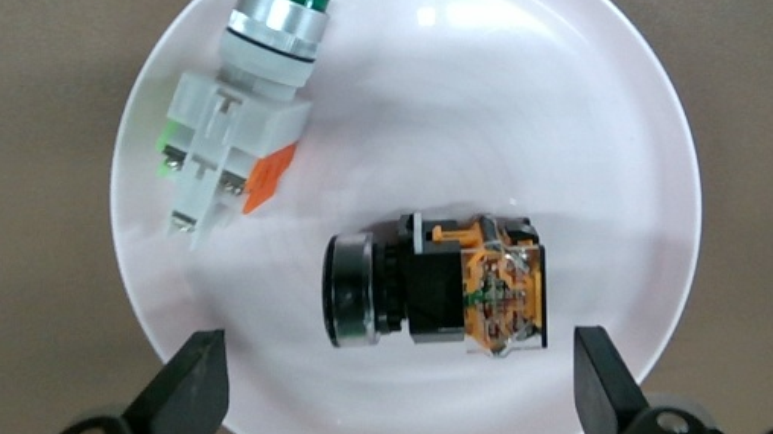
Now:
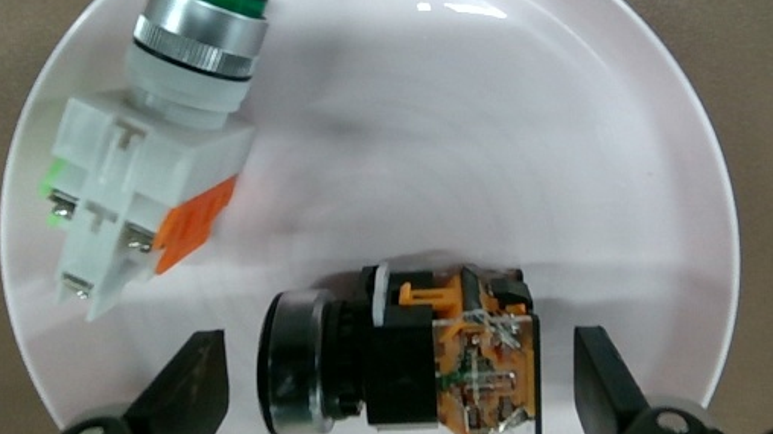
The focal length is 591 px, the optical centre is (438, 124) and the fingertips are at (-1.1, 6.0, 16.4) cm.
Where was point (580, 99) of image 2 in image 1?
[576, 80]
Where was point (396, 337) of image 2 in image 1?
[432, 264]
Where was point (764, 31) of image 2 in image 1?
[721, 24]
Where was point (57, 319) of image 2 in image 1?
[159, 255]
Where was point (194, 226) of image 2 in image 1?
[269, 178]
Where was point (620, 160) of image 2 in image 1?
[607, 130]
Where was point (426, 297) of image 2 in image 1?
[454, 236]
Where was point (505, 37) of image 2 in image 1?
[516, 29]
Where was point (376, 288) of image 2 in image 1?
[415, 226]
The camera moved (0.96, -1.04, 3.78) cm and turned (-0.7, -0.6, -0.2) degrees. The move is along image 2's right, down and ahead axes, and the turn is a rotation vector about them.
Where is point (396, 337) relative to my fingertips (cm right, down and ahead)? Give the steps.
Match in image 1: (432, 264)
Lens distortion: small
Corrected for the turn = (432, 264) rotated by (0.7, 0.6, 0.2) degrees = (438, 256)
Parallax in y = 256 - 337 = -81 px
Pixels from centre = 256 - 124 = 132 px
Depth = (focal length * move down - pixels from centre * move ahead) / parallax = (591 * (-1.04) - 132 * 3.78) / (-81) = (-614.64 - 498.96) / (-81) = -1113.6 / (-81) = 13.7 cm
Right of the camera = (x - centre x) * depth / focal length = (396 - 438) * 13.7 / 591 = -1.0 cm
Down from the camera = (y - centre y) * depth / focal length = (337 - 124) * 13.7 / 591 = 4.9 cm
Offset = (right, down, depth) - fingertips = (-1.0, 4.9, 13.7) - (-1.1, 6.0, 16.4) = (0.1, -1.1, -2.7) cm
Would closing now pinch that exact spot? maybe
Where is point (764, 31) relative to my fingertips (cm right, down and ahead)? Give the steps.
Match in image 1: (721, 24)
Lens distortion: small
Corrected for the turn = (721, 24) rotated by (0.7, 0.6, 0.2) degrees = (730, 17)
Parallax in x = 730 - 764 = -34 px
Pixels from centre = 730 - 438 = 292 px
Depth = (focal length * move right - pixels from centre * move ahead) / parallax = (591 * 0.96 - 292 * 3.78) / (-34) = (567.36 - 1103.76) / (-34) = -536.4 / (-34) = 15.8 cm
Right of the camera = (x - centre x) * depth / focal length = (764 - 438) * 15.8 / 591 = 8.7 cm
Down from the camera = (y - centre y) * depth / focal length = (31 - 124) * 15.8 / 591 = -2.5 cm
Offset = (right, down, depth) - fingertips = (8.7, -2.5, 15.8) - (-1.1, 6.0, 16.4) = (9.8, -8.5, -0.6) cm
Would closing now pinch that exact spot? no
